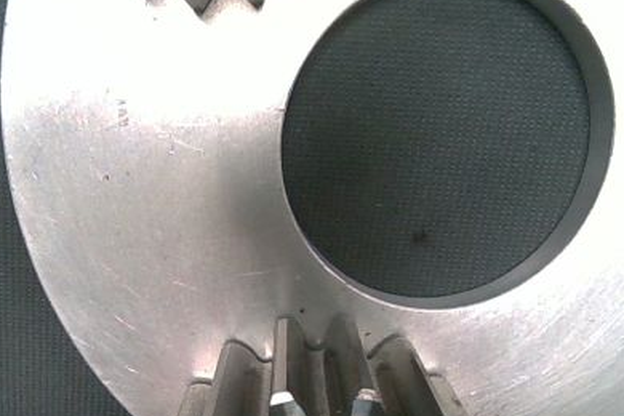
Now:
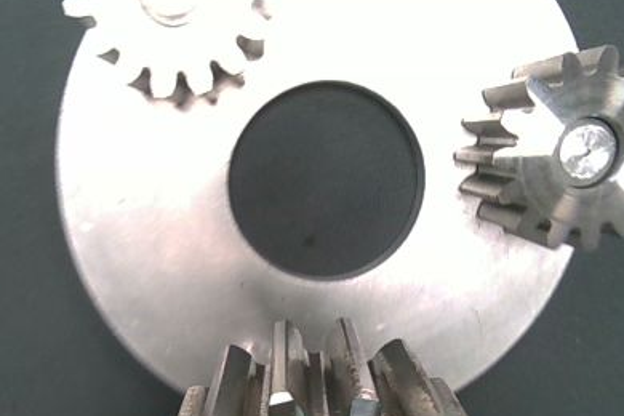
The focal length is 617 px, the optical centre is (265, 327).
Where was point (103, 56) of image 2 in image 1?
out of view
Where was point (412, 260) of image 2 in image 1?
[581, 269]
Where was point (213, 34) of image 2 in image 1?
out of view
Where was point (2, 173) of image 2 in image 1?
out of view
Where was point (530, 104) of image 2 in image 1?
out of view
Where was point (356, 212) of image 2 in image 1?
[488, 192]
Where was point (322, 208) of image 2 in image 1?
[434, 187]
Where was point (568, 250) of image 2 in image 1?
out of view
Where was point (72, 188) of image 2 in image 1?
[29, 152]
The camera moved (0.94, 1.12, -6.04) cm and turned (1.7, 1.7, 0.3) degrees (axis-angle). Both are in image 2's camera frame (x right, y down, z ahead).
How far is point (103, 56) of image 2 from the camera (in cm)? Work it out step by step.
In image 1: out of view, so can't triangulate
Depth by eye ≈ 12.2 cm
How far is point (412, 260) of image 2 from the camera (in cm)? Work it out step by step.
In image 1: (581, 269)
Lens distortion: small
Without the rotation = (581, 269) rotated by (-1.7, -1.7, -0.3) degrees = (557, 287)
Parallax in x = 557 − 412 = 145 px
Pixels from centre = 557 − 265 = 292 px
Depth = (focal length × move right − pixels from centre × move ahead) / parallax = (617 × 0.94 − 292 × (-6.04)) / 145 = (579.98 − (-1763.68)) / 145 = 2343.66 / 145 = 16.2 cm
